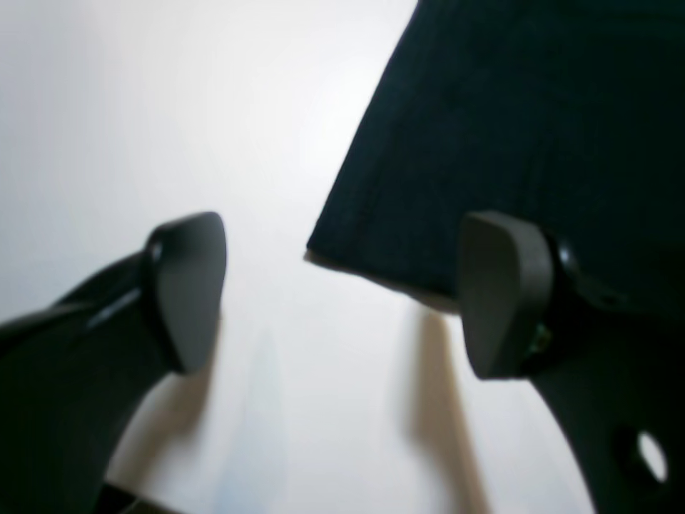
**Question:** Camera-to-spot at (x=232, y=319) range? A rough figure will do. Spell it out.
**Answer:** One hundred thirty-eight millimetres.

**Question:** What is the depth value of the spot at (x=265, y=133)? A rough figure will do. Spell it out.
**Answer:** One hundred fifty-four millimetres.

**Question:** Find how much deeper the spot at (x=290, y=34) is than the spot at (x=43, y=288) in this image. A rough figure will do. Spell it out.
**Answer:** Twenty-two millimetres.

